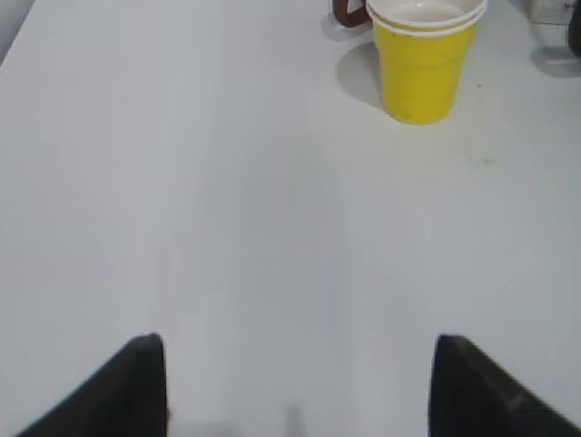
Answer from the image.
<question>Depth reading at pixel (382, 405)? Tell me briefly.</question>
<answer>Around 11.5 in.</answer>
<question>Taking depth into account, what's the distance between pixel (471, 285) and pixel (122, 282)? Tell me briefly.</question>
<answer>Around 7.5 in, point to point.</answer>
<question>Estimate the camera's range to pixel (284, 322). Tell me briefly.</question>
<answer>Pixel (284, 322) sits about 12.8 in away.</answer>
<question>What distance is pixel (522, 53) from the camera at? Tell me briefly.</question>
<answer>Looks like 17.9 in.</answer>
